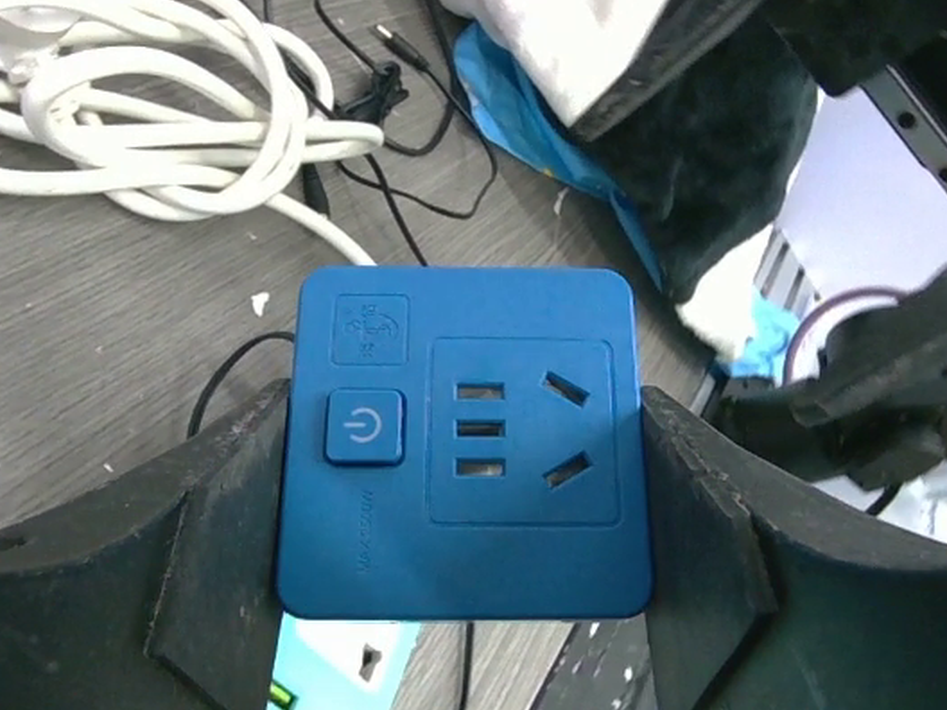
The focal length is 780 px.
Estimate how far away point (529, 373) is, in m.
0.128
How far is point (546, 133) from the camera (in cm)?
45.7
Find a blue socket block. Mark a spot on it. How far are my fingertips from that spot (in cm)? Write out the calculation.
Where the fingertips would meet: at (462, 402), depth ≈ 14.9 cm
Blue socket block: at (461, 501), depth ≈ 12.2 cm
Ahead = object depth - fingertip depth = 12.2 - 14.9 = -2.7 cm
Right of the fingertips ≈ 0.0 cm
Down from the fingertips ≈ 1.2 cm
Total distance = √(ahead² + right² + down²) = √((-2.7)² + 0.0² + 1.2²) = 3.0 cm
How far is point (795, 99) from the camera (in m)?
0.441
